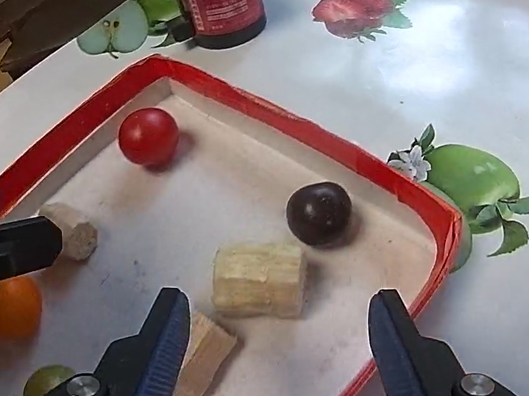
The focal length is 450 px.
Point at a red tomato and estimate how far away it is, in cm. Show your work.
Position in the image: (147, 137)
Endpoints: (141, 164), (155, 108)
Size in the image = sqrt((155 - 141)**2 + (164 - 108)**2) = 58 px
Real size ~ 3.0 cm
Distance = focal length * real size / size in the image = 450 * 3.0 / 58 = 23.3 cm
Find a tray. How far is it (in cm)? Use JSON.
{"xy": [246, 153], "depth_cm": 23.4}
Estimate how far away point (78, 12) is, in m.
1.090
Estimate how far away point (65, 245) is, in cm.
19.7
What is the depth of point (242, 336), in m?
0.175
